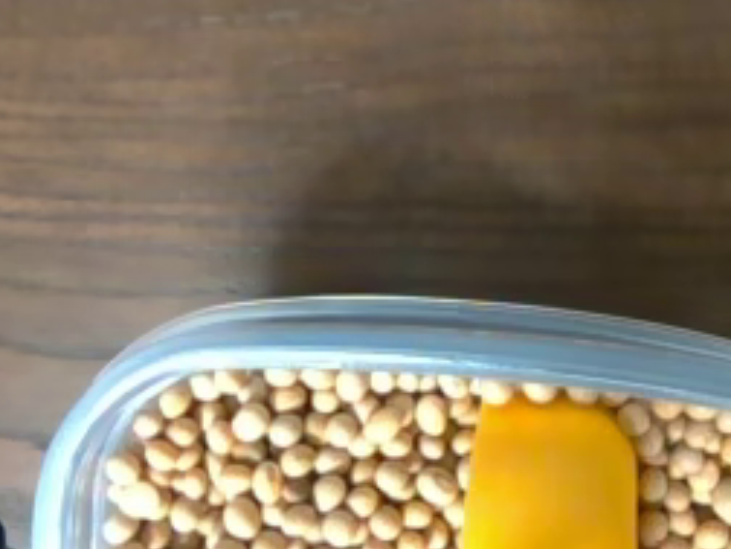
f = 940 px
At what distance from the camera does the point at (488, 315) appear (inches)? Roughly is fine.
7 in

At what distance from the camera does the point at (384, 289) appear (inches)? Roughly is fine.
9 in

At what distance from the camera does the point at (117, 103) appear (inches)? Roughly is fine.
10 in

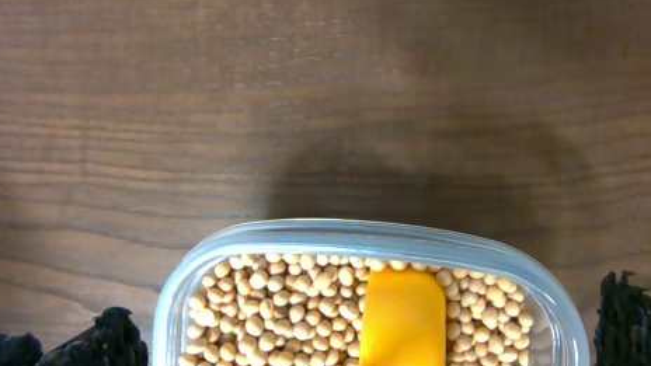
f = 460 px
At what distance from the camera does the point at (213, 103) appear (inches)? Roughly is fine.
9 in

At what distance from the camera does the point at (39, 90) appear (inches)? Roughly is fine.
10 in

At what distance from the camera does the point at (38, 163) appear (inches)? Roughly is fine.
10 in

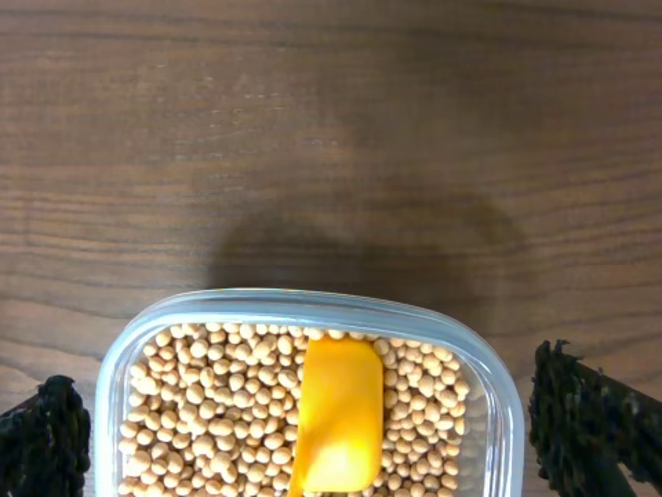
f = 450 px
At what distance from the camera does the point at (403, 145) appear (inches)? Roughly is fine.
9 in

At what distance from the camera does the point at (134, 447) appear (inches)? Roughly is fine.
7 in

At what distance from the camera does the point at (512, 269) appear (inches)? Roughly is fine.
9 in

